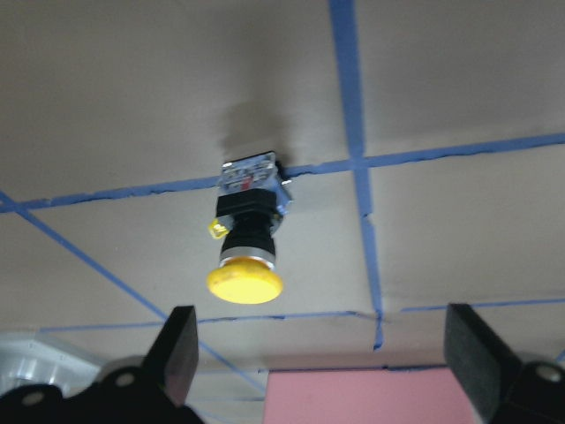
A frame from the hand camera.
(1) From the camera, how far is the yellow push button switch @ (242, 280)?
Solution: 19.6 cm
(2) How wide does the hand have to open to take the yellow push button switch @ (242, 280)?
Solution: 3.6 cm
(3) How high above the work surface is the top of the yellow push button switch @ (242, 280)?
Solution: 7.7 cm
